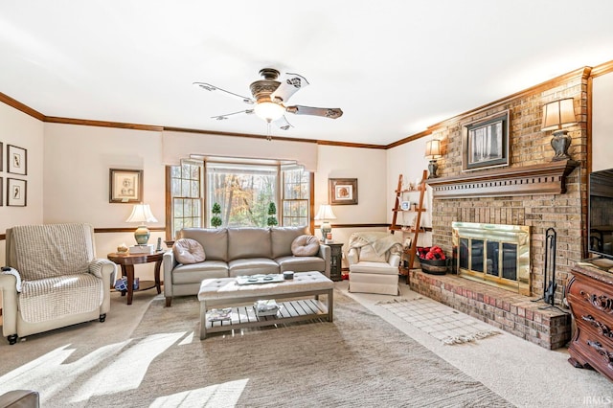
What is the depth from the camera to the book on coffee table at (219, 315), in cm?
316.6
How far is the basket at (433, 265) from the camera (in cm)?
411.7
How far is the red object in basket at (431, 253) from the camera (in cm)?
427.7
